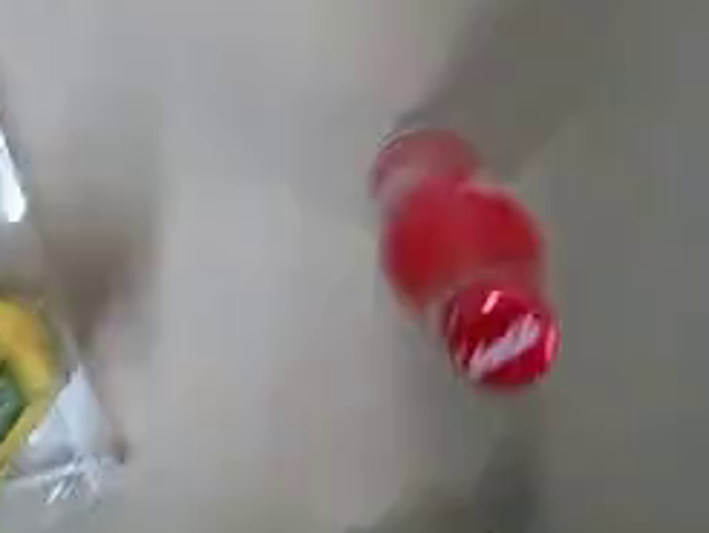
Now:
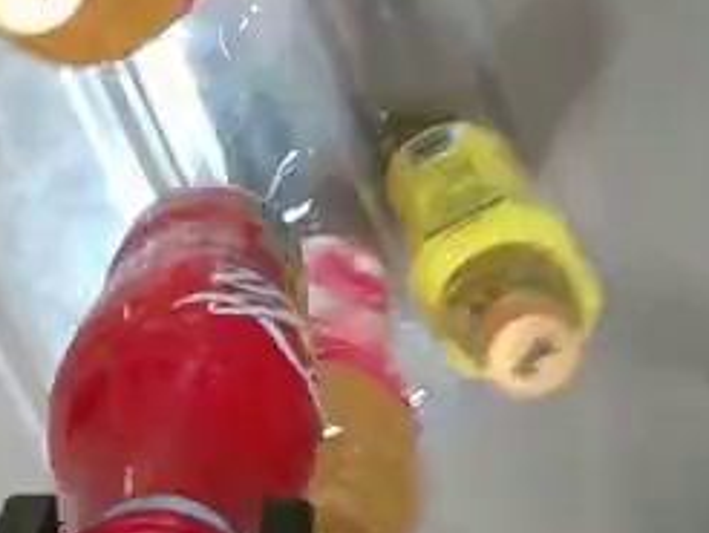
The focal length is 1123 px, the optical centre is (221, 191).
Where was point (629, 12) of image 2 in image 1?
[180, 194]
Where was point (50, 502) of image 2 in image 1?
on the gripper
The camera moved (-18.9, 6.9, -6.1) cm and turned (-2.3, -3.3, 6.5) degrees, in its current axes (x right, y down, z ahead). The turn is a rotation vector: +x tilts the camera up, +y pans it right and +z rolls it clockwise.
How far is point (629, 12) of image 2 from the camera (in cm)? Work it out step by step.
Match in image 1: (180, 194)
Lens distortion: small
Corrected for the turn = (180, 194) rotated by (2.3, 3.3, -6.5) degrees = (243, 150)
Shift in x = 243 - 629 = -386 px
Pixels from centre = 243 - 221 = 22 px
Depth = (focal length · move right - pixels from centre · move ahead) / shift = (1123 · (-18.9) - 22 · (-6.1)) / (-386) = (-21224.7 - (-134.2)) / (-386) = -21090.5 / (-386) = 54.6 cm
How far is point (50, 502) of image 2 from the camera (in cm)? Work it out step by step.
Match in image 1: it moves with the camera, so can't triangulate
Depth ≈ 14.4 cm
